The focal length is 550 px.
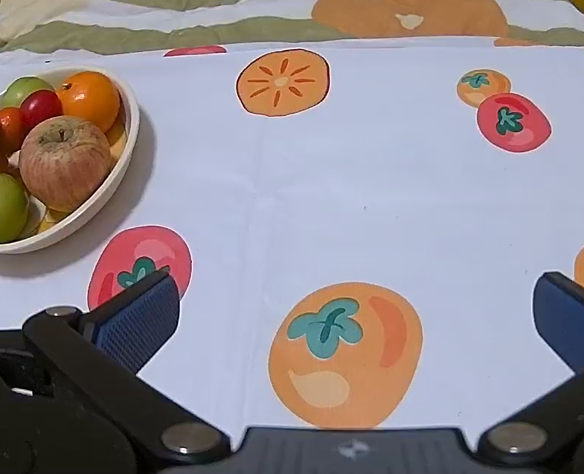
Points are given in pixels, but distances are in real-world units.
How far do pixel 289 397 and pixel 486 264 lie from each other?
0.152m

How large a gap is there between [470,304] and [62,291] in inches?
11.20

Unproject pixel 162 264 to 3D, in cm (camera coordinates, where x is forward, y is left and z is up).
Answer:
(38.7, 9.2, -2.1)

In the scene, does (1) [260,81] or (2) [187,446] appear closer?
(2) [187,446]

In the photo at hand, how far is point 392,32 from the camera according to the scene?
0.741m

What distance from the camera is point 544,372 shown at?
0.996ft

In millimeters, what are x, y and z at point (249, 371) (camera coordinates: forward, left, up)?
(336, 27, -84)

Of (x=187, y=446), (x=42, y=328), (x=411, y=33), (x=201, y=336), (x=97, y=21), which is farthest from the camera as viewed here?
(x=97, y=21)

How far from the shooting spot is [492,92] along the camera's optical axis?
427 millimetres

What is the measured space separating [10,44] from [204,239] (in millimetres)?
781

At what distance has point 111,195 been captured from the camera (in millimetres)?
395

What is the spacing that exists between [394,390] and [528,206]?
16.2cm

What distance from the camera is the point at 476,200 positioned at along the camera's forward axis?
37.6cm

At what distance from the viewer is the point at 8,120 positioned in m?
0.402

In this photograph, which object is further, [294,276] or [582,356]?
[294,276]

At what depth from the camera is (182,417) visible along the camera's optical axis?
0.225 ft

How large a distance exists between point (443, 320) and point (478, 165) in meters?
0.128

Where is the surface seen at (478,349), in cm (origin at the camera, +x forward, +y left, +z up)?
(32.0, -11.1, -7.1)

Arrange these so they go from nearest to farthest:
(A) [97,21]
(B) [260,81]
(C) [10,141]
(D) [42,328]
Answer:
1. (D) [42,328]
2. (C) [10,141]
3. (B) [260,81]
4. (A) [97,21]

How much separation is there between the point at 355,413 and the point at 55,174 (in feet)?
0.828

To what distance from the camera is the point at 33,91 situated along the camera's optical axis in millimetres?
437

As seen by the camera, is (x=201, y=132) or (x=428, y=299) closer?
(x=428, y=299)

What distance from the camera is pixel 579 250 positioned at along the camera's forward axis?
34.1cm
